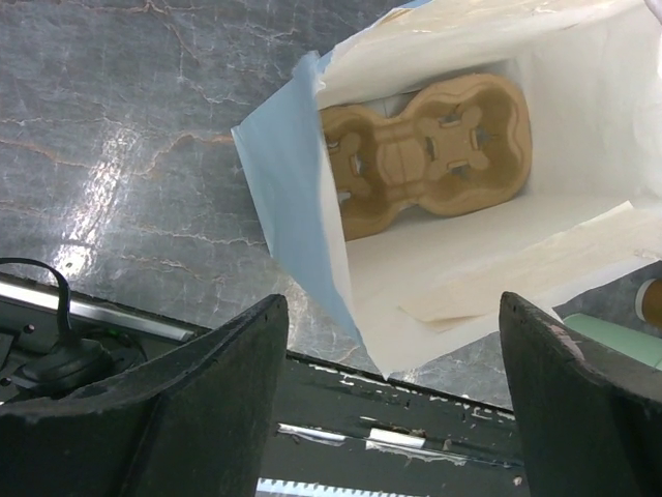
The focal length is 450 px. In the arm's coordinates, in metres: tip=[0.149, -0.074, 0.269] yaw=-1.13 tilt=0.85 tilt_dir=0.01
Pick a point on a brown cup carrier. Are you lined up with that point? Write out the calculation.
Brown cup carrier: at (437, 157)
Spot straight below the gripper: (261, 235)
Gap right in the picture ≈ 0.143 m
Gap up in the picture ≈ 0.065 m
Picture right, in the arm's axes = (cos(yaw), sin(yaw)) = (cos(-1.13), sin(-1.13)) = (0.427, -0.904)
Picture up, in the arm's axes = (-sin(yaw), cos(yaw)) = (0.904, 0.427)
Move = gap right * picture right + gap up * picture up = 0.143 * (0.427, -0.904) + 0.065 * (0.904, 0.427) = (0.120, -0.102) m
Target = tip + move = (0.149, -0.074) + (0.120, -0.102) = (0.269, -0.176) m
Distance to move = sqrt(0.120^2 + (-0.102)^2) = 0.157 m
Lined up (within 0.02 m)? 0.157 >= 0.02, so no
